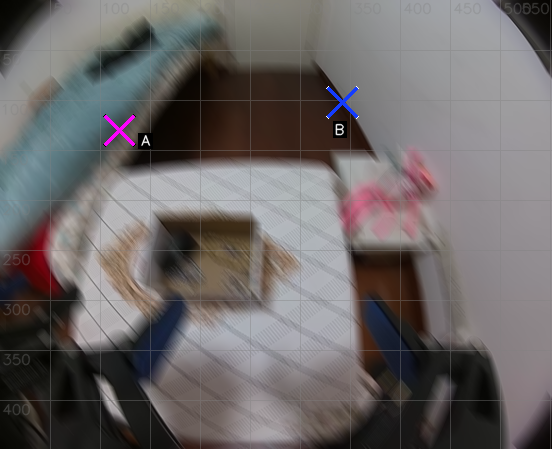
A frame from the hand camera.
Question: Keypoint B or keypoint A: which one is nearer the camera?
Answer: In the comparison between keypoint B and keypoint A, the closer to the camera is keypoint A.

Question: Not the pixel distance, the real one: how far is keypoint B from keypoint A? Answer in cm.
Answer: The direct distance between keypoint B and keypoint A works out to 146.2cm.

